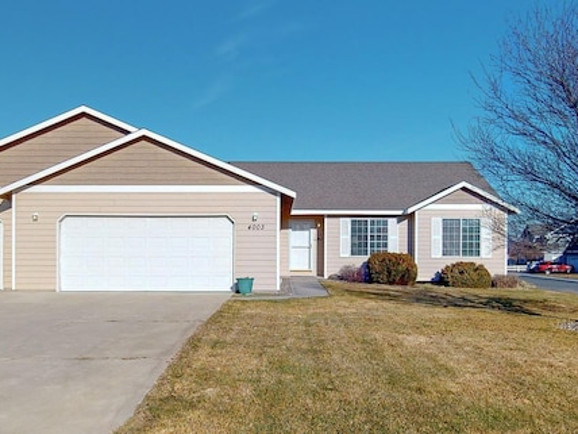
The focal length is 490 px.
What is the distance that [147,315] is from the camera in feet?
33.9

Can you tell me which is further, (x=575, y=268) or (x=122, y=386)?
(x=575, y=268)

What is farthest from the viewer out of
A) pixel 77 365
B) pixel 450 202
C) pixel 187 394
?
pixel 450 202

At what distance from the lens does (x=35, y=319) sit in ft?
32.2

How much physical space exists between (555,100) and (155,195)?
1049 centimetres

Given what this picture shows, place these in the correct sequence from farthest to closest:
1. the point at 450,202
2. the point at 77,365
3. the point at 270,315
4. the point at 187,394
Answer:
the point at 450,202 → the point at 270,315 → the point at 77,365 → the point at 187,394

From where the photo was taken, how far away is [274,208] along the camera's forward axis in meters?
14.5

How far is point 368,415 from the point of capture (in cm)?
470

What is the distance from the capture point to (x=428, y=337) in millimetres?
8520

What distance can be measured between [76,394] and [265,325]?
444cm

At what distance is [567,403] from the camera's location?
5125 millimetres

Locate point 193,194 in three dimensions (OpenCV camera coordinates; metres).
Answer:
(-2.79, -0.67, 14.52)

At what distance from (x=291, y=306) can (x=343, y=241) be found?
903 cm

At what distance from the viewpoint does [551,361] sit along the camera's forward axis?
6.84m

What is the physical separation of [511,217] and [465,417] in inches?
310

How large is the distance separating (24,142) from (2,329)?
371 inches

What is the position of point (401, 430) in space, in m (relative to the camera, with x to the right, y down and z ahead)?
(0.99, 1.88, 4.36)

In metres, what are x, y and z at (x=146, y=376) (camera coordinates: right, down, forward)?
(-1.72, 1.92, 5.97)

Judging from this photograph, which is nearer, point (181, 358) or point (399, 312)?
point (181, 358)

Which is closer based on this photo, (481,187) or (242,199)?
(242,199)

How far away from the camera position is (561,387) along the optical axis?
18.6ft

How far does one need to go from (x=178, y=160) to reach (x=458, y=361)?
33.4ft

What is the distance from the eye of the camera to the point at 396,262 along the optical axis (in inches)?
746
